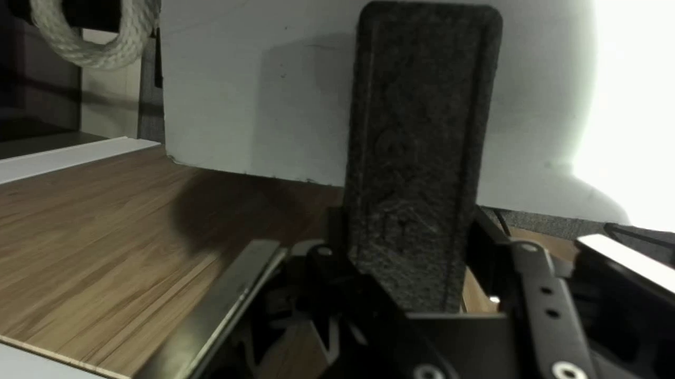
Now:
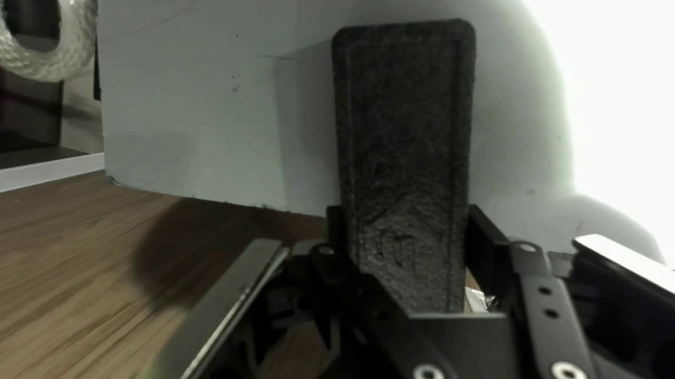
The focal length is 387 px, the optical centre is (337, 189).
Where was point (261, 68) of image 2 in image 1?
[307, 57]
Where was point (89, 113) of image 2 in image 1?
[108, 99]
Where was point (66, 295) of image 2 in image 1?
[104, 270]
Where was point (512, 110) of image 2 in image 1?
[532, 92]
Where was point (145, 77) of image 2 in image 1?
[203, 66]
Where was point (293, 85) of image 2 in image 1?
[336, 72]
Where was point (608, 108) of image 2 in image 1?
[618, 90]
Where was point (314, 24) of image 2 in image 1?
[355, 17]
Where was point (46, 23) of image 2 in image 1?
[100, 17]
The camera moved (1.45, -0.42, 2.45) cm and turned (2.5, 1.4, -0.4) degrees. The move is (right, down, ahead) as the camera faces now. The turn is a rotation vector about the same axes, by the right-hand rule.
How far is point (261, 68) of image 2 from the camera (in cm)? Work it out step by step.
Match in image 1: (307, 57)
Lens distortion: small
With the camera's turn undone = (307, 57) rotated by (-2.5, -1.4, 0.4) degrees = (299, 75)
Parallax in x = 299 − 261 = 38 px
Pixels from centre = 299 − 337 = -38 px
Depth = (focal length × move right − pixels from centre × move ahead) / parallax = (387 × 1.45 − (-38) × 2.45) / 38 = (561.15 − (-93.1)) / 38 = 654.25 / 38 = 17.2 cm
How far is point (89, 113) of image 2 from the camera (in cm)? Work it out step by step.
Match in image 1: (108, 99)
Lens distortion: small
With the camera's turn undone = (108, 99) rotated by (-2.5, -1.4, 0.4) degrees = (98, 114)
Parallax in x = 98 − 89 = 9 px, too small to triangulate
Depth ≈ 128.8 cm
